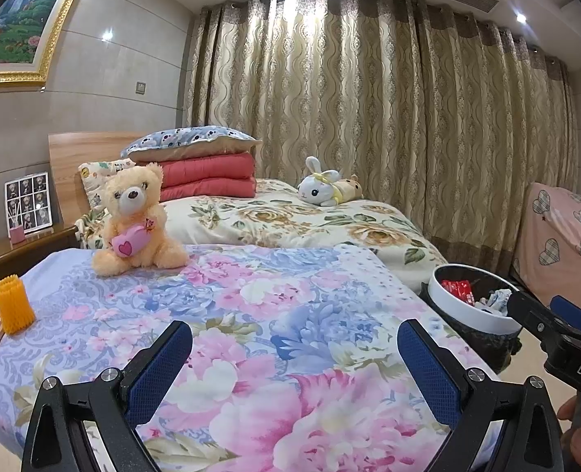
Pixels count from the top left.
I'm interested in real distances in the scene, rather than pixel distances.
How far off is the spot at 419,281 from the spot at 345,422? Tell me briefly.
484 mm
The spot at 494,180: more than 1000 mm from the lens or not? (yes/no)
yes
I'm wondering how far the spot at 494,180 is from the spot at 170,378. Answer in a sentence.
I get 2081 mm.
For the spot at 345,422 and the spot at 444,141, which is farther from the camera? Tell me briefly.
The spot at 444,141.
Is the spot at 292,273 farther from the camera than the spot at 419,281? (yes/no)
no
